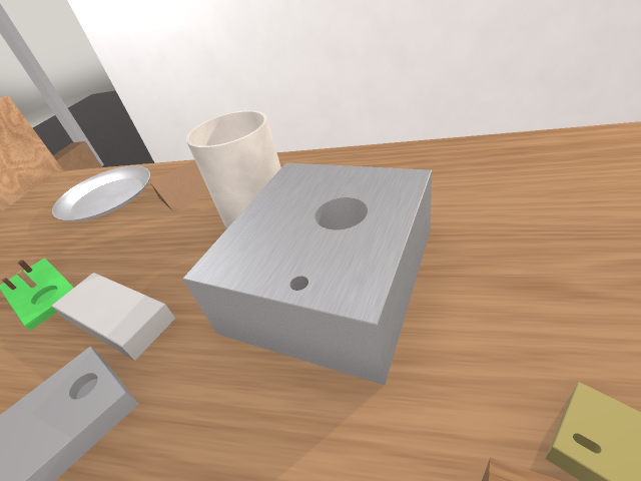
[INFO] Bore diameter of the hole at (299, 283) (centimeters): 1.2 centimetres
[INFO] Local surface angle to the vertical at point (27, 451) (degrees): 90 degrees
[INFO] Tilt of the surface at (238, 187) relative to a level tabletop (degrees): 90 degrees
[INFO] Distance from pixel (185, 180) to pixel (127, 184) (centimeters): 11.9 centimetres
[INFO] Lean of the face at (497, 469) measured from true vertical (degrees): 90 degrees
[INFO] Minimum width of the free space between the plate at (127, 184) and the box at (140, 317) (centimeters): 13.4 centimetres
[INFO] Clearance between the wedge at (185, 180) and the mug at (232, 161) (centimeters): 3.6 centimetres
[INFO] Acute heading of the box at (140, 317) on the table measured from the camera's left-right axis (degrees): 29 degrees
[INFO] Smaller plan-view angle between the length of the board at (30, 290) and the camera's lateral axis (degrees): 39 degrees
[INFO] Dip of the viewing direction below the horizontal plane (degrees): 40 degrees
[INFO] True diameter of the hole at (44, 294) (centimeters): 2.5 centimetres
